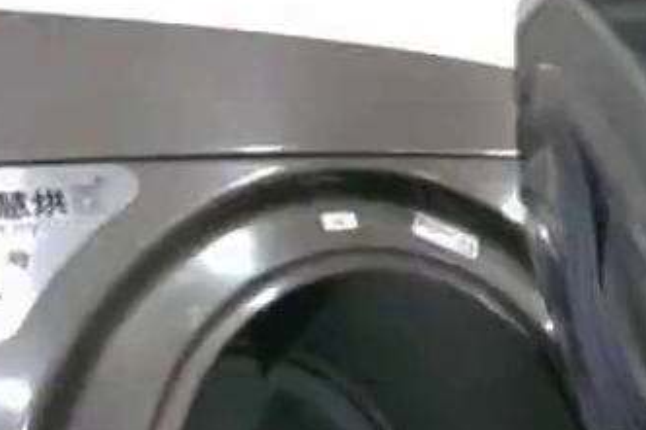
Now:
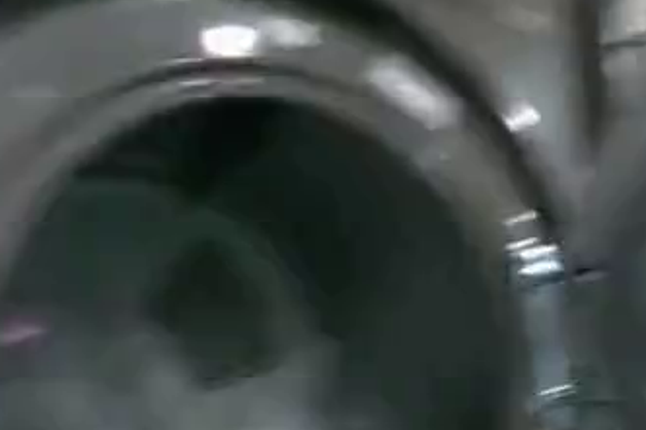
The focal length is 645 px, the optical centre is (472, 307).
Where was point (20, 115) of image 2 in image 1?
[166, 343]
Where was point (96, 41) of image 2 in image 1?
[206, 272]
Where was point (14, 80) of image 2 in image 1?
[158, 318]
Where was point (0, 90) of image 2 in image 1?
[151, 328]
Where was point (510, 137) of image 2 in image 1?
[528, 250]
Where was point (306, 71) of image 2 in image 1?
[356, 246]
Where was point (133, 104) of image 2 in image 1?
[239, 310]
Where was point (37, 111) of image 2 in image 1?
[177, 336]
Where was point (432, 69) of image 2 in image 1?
[452, 215]
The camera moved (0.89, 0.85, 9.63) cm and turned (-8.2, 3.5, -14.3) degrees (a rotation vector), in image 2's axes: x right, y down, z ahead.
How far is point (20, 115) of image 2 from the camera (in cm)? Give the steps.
In image 1: (166, 343)
Lens distortion: small
With the camera's turn undone = (166, 343) rotated by (8.2, -3.5, 14.3) degrees = (125, 166)
Disparity in x = 125 - 20 = 105 px
Pixels from centre = 125 - 472 = -347 px
Depth = (focal length * move right - pixels from centre * move ahead) / disparity = (645 * 0.89 - (-347) * 9.63) / 105 = (574.05 - (-3341.61)) / 105 = 3915.66 / 105 = 37.3 cm
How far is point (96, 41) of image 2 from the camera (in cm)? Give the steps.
In image 1: (206, 272)
Lens distortion: small
With the camera's turn undone = (206, 272) rotated by (8.2, -3.5, 14.3) degrees = (181, 103)
Disparity in x = 181 - 96 = 85 px
Pixels from centre = 181 - 472 = -291 px
Depth = (focal length * move right - pixels from centre * move ahead) / disparity = (645 * 0.89 - (-291) * 9.63) / 85 = (574.05 - (-2802.33)) / 85 = 3376.38 / 85 = 39.7 cm
